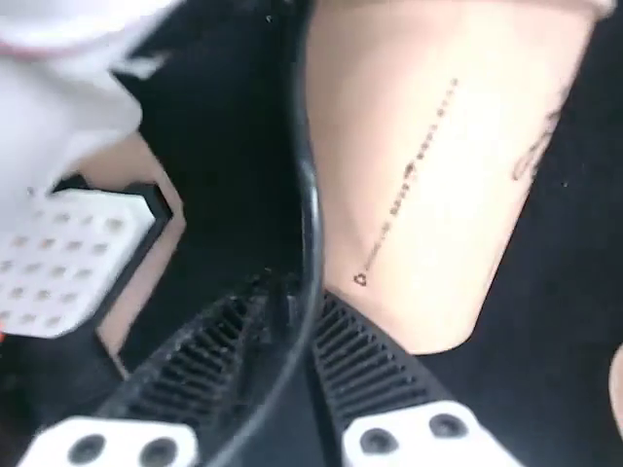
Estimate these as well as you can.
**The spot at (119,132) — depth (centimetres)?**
12.8 cm

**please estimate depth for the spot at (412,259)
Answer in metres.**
0.119 m

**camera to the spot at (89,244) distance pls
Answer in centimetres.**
14.4 cm

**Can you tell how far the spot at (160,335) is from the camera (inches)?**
6.7 in

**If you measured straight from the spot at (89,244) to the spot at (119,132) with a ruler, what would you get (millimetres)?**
41 mm

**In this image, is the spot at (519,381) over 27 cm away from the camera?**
nope

